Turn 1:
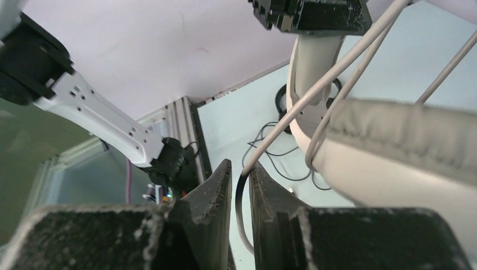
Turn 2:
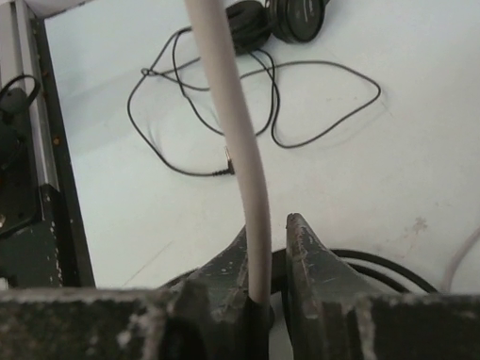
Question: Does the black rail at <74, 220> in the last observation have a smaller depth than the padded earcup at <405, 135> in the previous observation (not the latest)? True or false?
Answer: False

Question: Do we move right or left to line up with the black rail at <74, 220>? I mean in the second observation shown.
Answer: Left

